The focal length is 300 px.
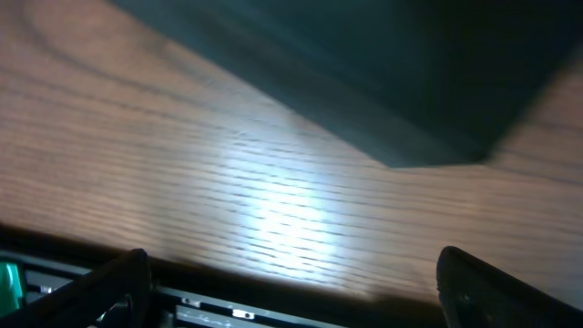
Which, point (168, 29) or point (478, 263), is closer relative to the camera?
point (478, 263)

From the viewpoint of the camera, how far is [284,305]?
0.20 metres

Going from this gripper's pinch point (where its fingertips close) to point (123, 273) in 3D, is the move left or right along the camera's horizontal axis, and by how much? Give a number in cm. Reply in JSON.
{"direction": "left", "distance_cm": 4.6}

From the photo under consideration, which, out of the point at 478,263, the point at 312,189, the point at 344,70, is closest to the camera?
the point at 478,263

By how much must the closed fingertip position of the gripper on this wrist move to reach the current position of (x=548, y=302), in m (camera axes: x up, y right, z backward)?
(0.007, 0.052, 0.036)

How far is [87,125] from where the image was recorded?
0.668 feet

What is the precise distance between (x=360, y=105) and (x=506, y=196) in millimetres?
101

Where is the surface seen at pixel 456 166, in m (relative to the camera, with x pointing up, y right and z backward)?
(-0.002, 0.098, -0.172)

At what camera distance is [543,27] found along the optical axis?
0.480 feet

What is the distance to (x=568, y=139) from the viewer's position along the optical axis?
15.8cm

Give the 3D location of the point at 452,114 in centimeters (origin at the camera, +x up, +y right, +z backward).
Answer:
(2.7, 9.1, -16.4)

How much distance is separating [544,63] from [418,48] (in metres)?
0.06

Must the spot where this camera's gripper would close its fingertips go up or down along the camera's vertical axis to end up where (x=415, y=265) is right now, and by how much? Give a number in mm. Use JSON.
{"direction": "down", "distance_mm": 33}

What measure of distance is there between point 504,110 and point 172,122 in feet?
0.64

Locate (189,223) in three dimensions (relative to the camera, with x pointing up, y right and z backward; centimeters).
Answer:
(-4.4, -7.2, -21.2)

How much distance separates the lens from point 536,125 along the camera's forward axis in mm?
159

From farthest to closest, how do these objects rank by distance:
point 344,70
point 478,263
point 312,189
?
point 312,189, point 344,70, point 478,263

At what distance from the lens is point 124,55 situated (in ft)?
0.61

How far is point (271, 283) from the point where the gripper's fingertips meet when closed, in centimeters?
13.1

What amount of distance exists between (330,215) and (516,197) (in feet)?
0.36

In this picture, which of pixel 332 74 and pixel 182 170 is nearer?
pixel 332 74

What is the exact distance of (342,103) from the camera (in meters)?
0.17

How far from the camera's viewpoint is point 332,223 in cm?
19.4

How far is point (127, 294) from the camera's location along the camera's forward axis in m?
0.08

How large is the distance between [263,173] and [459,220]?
125 millimetres

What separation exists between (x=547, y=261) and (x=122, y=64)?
291 mm

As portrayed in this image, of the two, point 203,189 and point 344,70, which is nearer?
point 344,70
